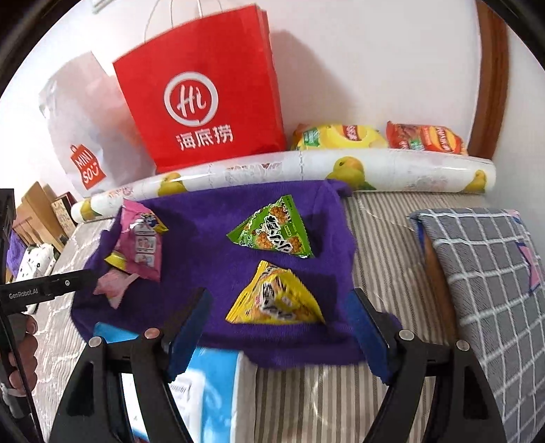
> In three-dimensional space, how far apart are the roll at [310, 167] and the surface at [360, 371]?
About 0.232 m
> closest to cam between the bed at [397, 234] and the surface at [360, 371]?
The surface at [360, 371]
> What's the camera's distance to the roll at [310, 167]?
About 0.263 m
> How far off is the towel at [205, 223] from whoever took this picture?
About 0.286 m
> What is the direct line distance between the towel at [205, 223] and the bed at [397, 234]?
About 0.253 m
